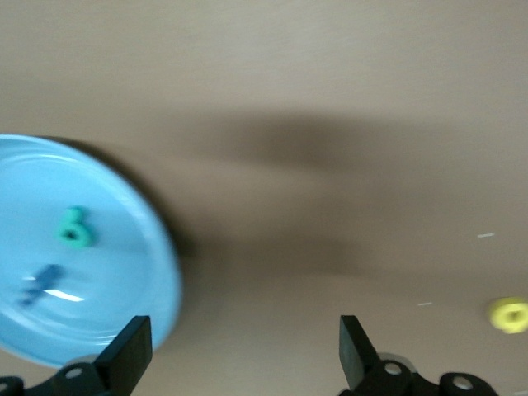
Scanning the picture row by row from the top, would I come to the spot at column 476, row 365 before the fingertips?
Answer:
No.
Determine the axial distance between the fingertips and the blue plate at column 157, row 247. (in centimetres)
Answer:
Roughly 7 cm ahead of the tips.
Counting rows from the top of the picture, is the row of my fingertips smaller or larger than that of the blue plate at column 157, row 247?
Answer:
The row number is larger for the fingertips.
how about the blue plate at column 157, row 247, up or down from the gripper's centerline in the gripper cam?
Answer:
Looks like up.
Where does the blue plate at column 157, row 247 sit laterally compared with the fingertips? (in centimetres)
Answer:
Approximately 7 cm left.
